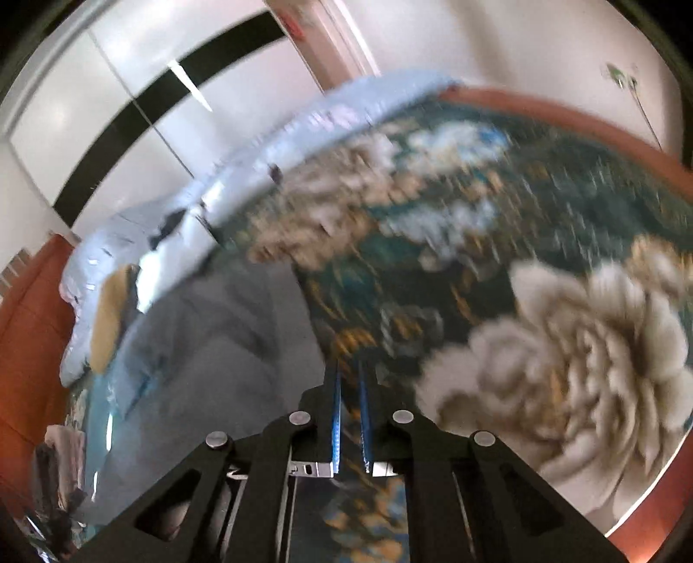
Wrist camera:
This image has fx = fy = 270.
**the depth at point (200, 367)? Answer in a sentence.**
I'd estimate 303 millimetres.

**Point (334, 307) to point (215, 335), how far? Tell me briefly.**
Estimated: 172 millimetres.

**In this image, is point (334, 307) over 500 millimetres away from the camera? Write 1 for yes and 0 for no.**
0

